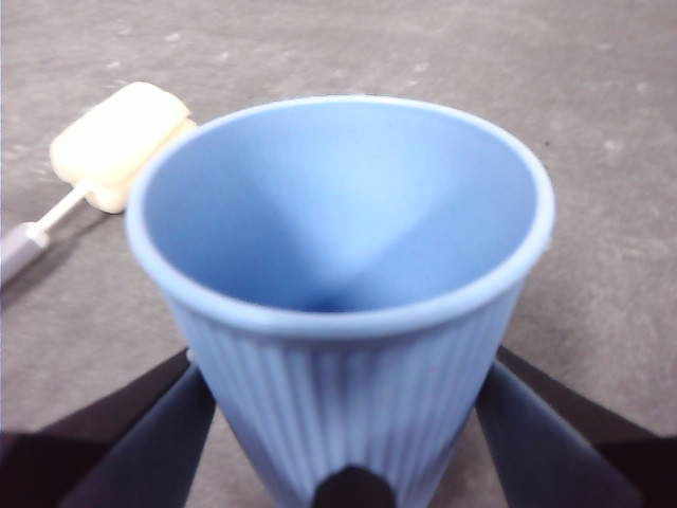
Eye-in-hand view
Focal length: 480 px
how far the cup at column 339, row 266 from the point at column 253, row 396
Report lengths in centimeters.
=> Roughly 6.7 centimetres.
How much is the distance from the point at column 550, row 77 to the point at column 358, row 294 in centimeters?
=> Roughly 31.3 centimetres.
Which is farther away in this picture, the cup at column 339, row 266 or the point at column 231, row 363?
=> The cup at column 339, row 266.
